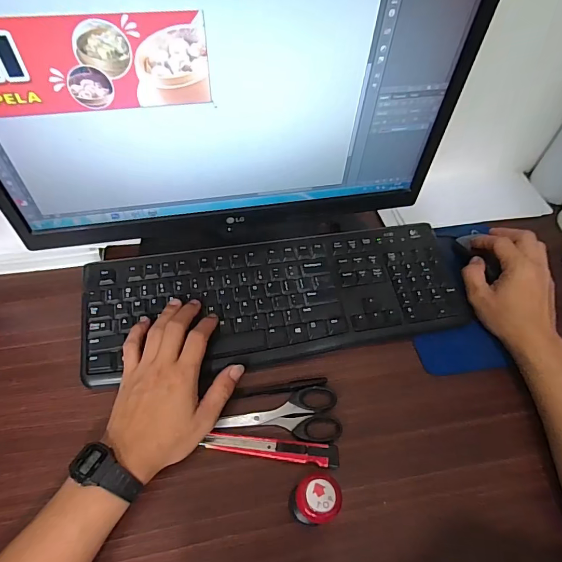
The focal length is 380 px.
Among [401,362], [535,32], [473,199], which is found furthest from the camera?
[473,199]

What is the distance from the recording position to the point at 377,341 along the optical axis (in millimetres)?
440

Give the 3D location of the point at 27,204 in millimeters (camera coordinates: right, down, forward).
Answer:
(-241, -71, 364)

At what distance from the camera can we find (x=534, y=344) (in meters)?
0.408

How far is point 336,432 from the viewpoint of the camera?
0.383 meters

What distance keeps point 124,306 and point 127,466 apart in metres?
0.176

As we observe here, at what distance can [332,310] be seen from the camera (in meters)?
0.445

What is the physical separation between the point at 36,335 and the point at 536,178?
0.752 meters

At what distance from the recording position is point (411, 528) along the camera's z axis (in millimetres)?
343

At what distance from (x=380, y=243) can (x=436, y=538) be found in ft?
1.071

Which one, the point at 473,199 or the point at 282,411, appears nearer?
the point at 282,411

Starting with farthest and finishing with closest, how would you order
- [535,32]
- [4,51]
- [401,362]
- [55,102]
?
[535,32] > [401,362] > [55,102] > [4,51]

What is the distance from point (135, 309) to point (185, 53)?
255mm

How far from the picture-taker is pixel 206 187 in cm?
40.7

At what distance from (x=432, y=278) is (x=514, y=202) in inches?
9.66

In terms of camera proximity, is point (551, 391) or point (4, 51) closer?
point (4, 51)

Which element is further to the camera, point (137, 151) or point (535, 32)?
point (535, 32)

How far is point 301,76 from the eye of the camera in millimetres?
350

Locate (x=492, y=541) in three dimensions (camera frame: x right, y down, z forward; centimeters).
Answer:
(19.1, 23.7, 33.5)

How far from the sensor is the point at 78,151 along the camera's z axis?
1.141 ft

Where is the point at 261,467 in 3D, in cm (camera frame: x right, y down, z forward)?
(-2.0, 18.2, 35.8)

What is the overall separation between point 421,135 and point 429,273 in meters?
0.163

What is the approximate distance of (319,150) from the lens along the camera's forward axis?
39.4 centimetres
